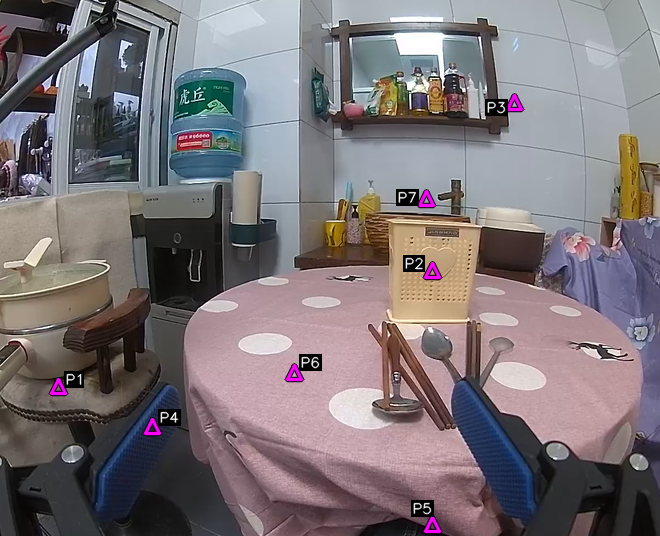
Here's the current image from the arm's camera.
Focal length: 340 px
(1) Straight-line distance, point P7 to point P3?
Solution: roughly 24.5 in
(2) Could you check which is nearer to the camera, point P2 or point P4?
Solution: point P4
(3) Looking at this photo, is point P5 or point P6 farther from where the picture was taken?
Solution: point P6
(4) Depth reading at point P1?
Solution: roughly 16.2 in
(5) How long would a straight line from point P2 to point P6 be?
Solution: roughly 10.2 in
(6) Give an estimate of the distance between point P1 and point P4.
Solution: roughly 21.6 in
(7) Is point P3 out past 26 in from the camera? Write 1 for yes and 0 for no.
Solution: 1
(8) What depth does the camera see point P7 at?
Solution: roughly 55.2 in
